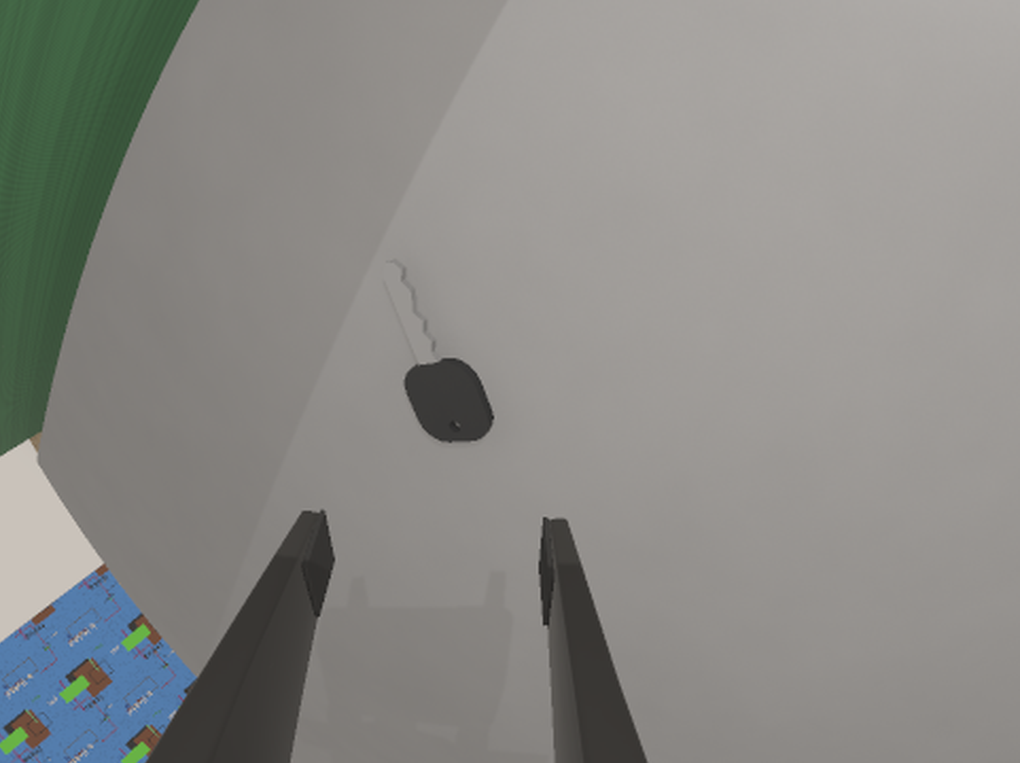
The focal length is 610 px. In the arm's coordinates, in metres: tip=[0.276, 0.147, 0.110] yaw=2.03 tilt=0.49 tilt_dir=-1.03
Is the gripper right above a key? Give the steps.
Key: pixel (435, 376)
Going straight down, the gripper lands at: (558, 392)
Gap right in the picture ≈ -0.035 m
Gap up in the picture ≈ -0.004 m
Picture right, in the arm's axes = (cos(yaw), sin(yaw)) = (cos(2.03), sin(2.03)) = (-0.443, 0.896)
Picture up, in the arm's axes = (-sin(yaw), cos(yaw)) = (-0.896, -0.443)
Move = gap right × picture right + gap up × picture up = -0.035 × (-0.443, 0.896) + (-0.004) × (-0.896, -0.443) = (0.019, -0.030) m
Goal = tip + move = (0.276, 0.147) + (0.019, -0.030) = (0.295, 0.117) m
Distance to move = √(0.019² + (-0.030)²) = 0.036 m
Lined up (within 0.02 m)? 0.036 ≥ 0.02, so no
